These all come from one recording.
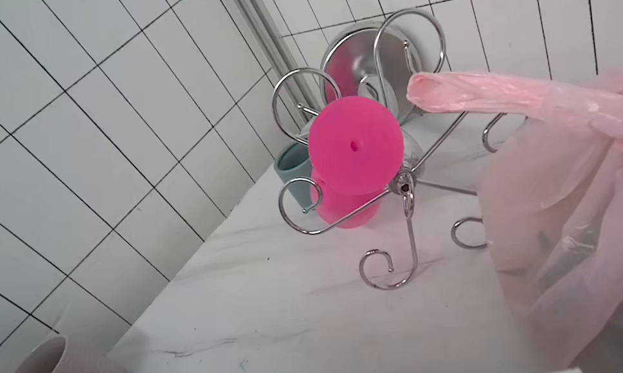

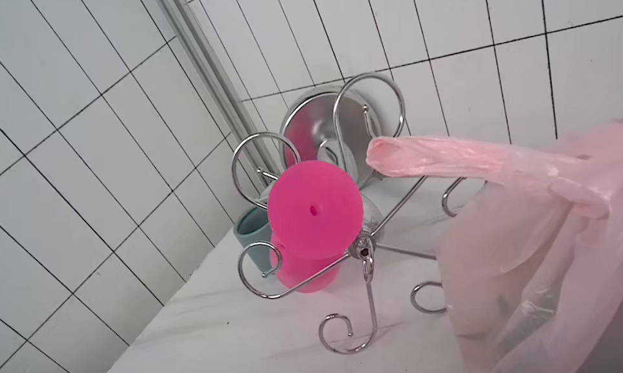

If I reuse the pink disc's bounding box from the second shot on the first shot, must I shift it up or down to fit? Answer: up
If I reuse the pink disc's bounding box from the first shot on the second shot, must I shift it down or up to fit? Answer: down
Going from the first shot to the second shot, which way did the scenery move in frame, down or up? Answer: down
